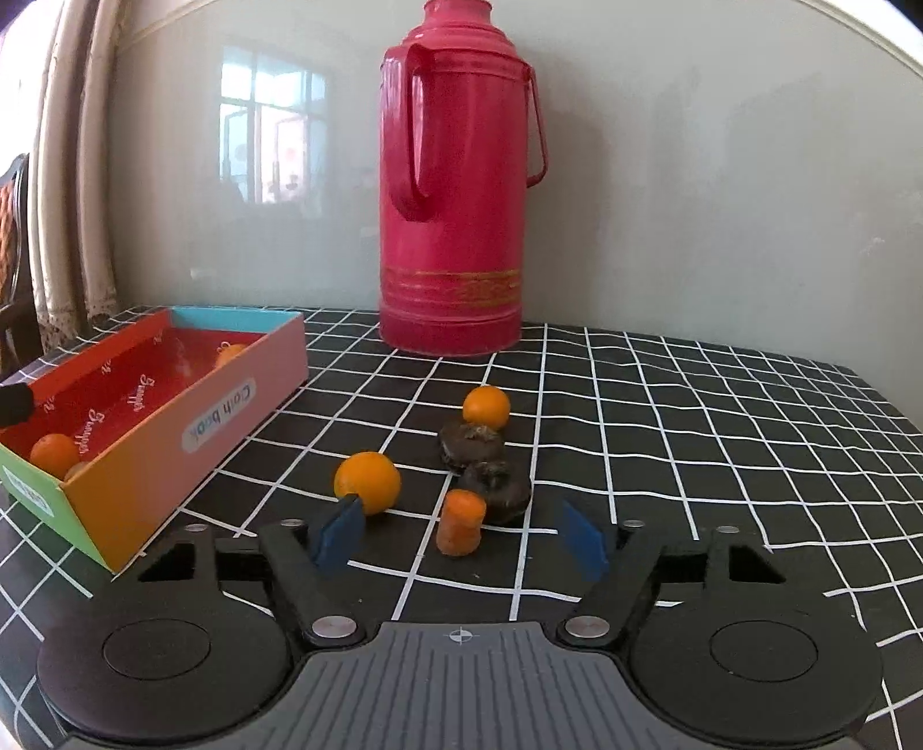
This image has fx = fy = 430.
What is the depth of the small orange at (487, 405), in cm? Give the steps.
True span ≈ 3.0 cm
Opposite edges: (464, 399), (509, 412)
Apparent span = √((509 - 464)² + (412 - 399)²) = 47 px
Depth = focal length · true span / apparent span = 430 · 3.0 / 47 = 27.4 cm
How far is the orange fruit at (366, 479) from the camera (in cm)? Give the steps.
True span ≈ 3.2 cm
Opposite edges: (341, 464), (396, 498)
Apparent span = √((396 - 341)² + (498 - 464)²) = 65 px
Depth = focal length · true span / apparent span = 430 · 3.2 / 65 = 21.2 cm
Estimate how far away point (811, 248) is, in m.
0.399
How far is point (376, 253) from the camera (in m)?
0.533
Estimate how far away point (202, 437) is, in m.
0.225
